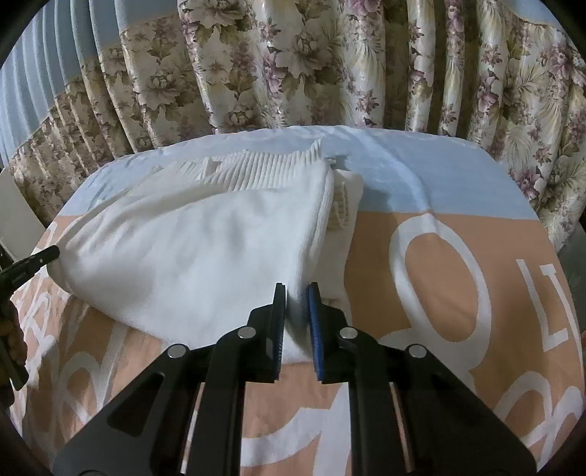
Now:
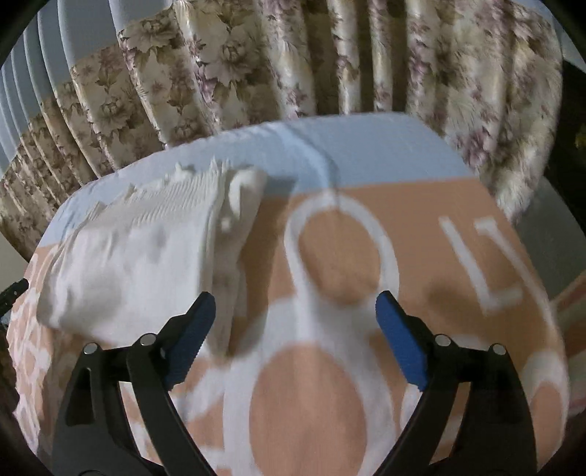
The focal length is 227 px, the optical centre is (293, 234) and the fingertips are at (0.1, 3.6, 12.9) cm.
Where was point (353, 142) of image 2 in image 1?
[438, 165]
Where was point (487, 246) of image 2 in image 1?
[548, 290]
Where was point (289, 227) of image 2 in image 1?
[392, 244]
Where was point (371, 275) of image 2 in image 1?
[472, 309]
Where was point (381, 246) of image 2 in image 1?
[477, 280]
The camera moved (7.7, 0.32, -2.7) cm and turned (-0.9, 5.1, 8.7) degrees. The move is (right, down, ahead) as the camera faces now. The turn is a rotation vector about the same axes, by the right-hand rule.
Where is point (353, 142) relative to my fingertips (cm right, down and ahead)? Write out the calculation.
Same point in image 1: (438, 165)
Lens distortion: too large to triangulate
Depth by eye ≈ 31.3 cm
Right of the camera ≈ 9.1 cm
Down from the camera ≈ -13.8 cm
From the fingertips = (right, down, depth) - fingertips = (9.1, -13.8, 31.3) - (0.1, 3.6, 12.9) = (9.0, -17.4, 18.4) cm
Between the fingers? no
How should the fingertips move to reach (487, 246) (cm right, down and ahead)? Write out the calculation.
Same point in image 1: (548, 290)
Lens distortion: too large to triangulate
Depth by eye ≈ 16.7 cm
Right of the camera ≈ 19.8 cm
Down from the camera ≈ 1.3 cm
From the fingertips = (right, down, depth) - fingertips = (19.8, 1.3, 16.7) - (0.1, 3.6, 12.9) = (19.7, -2.3, 3.8) cm
Between the fingers? no
